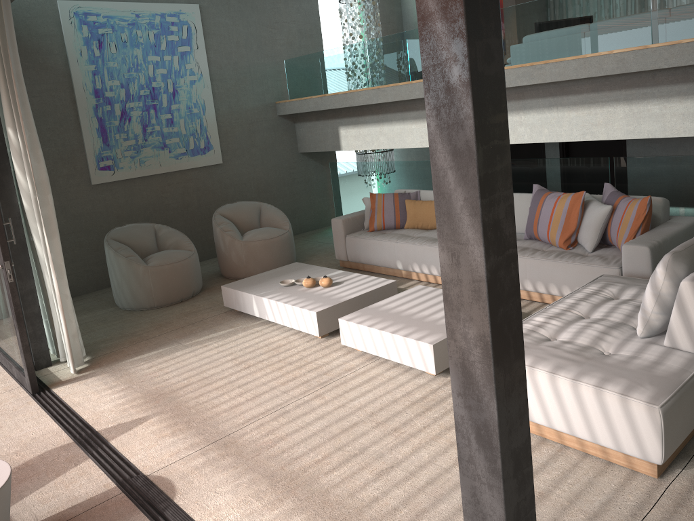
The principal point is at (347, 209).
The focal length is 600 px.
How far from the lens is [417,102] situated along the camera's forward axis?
6993 mm

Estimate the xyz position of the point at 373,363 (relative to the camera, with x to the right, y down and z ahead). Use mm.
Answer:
(180, 1063, 4143)

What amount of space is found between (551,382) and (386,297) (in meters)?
2.33

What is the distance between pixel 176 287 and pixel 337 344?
7.43ft

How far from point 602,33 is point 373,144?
3186 mm

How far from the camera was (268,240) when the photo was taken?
6.72 metres

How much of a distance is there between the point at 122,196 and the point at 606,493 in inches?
241

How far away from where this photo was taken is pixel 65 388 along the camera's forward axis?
4.34 m

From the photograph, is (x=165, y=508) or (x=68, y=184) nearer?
(x=165, y=508)

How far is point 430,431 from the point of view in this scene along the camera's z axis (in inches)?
127

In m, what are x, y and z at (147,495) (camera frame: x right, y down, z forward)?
(-0.98, 1.40, 2.94)

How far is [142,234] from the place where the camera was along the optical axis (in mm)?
6454

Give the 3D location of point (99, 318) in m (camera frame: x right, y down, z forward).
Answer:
(-2.45, 1.07, 5.94)

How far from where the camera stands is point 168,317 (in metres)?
5.72

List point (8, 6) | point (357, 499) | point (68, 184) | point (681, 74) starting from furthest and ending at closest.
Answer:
point (68, 184), point (681, 74), point (8, 6), point (357, 499)

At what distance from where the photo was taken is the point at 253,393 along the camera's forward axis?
12.9 feet

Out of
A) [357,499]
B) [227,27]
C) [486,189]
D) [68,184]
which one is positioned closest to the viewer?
[486,189]

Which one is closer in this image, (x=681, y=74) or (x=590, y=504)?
(x=590, y=504)

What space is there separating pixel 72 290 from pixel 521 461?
6.52 m

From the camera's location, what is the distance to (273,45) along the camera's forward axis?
334 inches

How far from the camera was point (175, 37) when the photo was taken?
24.6 feet

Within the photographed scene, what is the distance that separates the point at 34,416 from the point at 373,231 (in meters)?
3.66

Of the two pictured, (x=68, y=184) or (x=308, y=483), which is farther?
(x=68, y=184)
